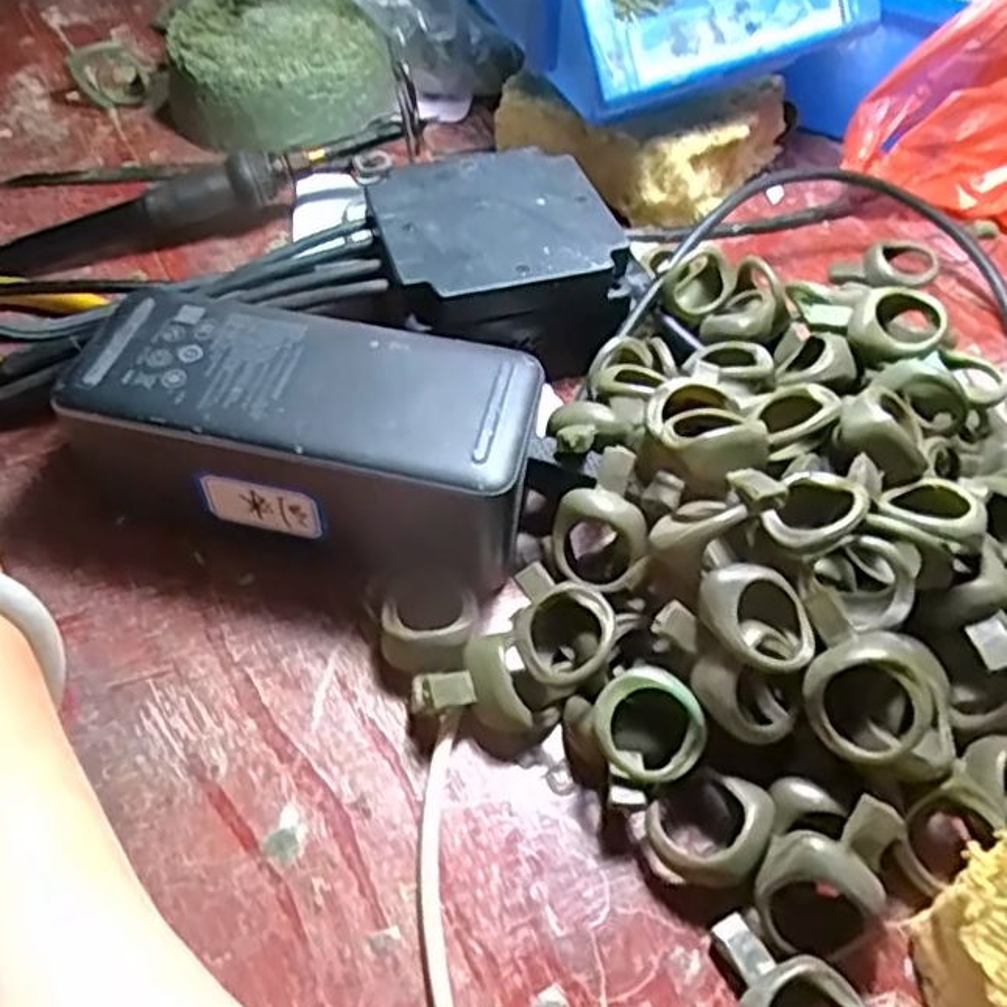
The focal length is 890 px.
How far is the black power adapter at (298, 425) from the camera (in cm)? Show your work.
Opposite edges: (53, 388), (525, 484)
True size ≈ 14.1 cm
Apparent size = √((525 - 53)² + (484 - 388)²) = 482 px
Distance from the camera = focal length × true size / apparent size = 890 × 14.1 / 482 = 26.0 cm
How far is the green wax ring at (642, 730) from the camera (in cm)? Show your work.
Opposite edges: (646, 665), (646, 796)
True size ≈ 3.0 cm
Apparent size = 796 - 665 = 131 px
Distance from the camera = focal length × true size / apparent size = 890 × 3.0 / 131 = 20.4 cm
